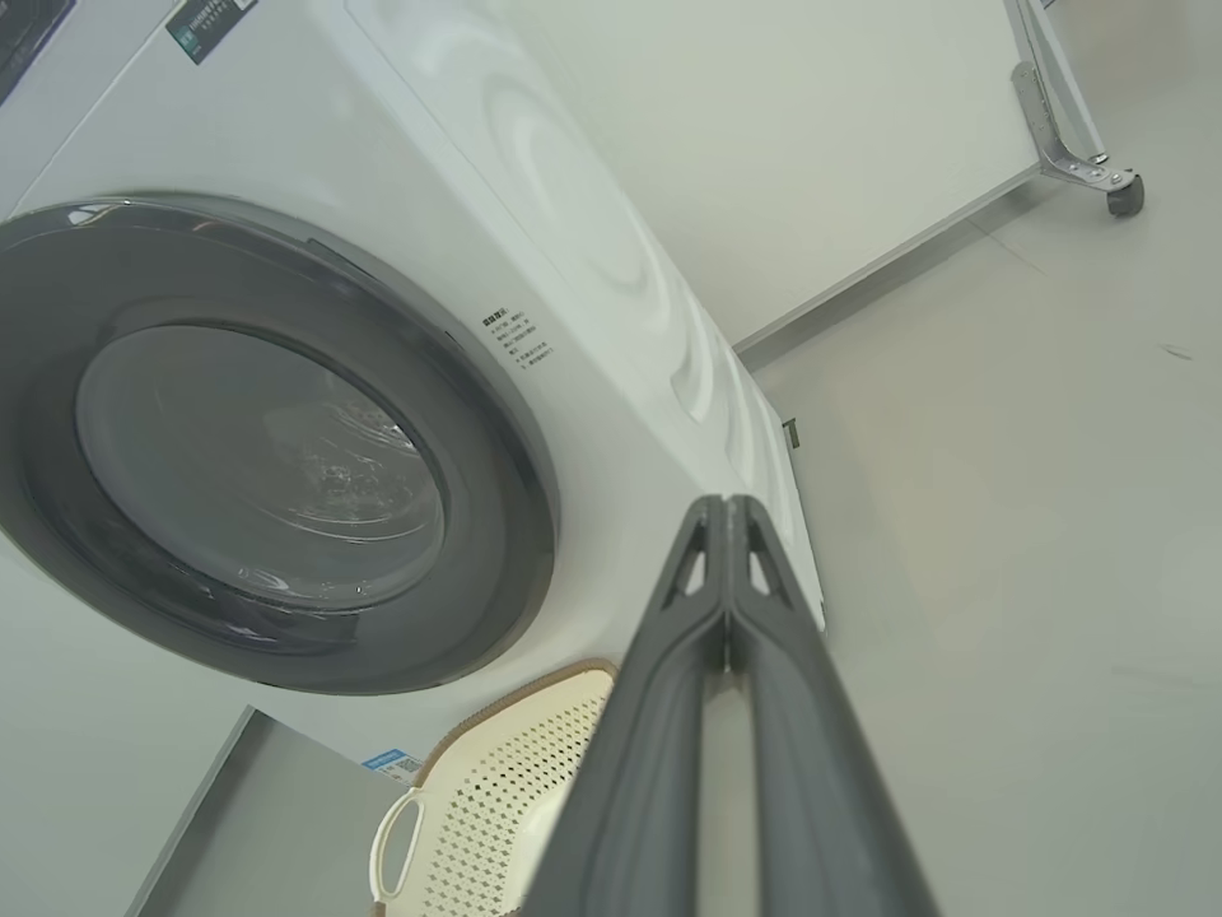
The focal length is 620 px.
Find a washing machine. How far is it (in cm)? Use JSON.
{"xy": [322, 367], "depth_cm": 46.8}
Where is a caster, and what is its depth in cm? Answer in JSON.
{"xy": [1125, 201], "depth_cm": 86.8}
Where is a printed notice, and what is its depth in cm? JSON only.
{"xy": [514, 329], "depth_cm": 44.6}
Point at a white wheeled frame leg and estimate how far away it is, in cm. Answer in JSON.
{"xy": [1040, 74], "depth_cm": 90.2}
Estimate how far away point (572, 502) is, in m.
0.539
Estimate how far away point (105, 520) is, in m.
0.537
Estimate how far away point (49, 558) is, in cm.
51.6
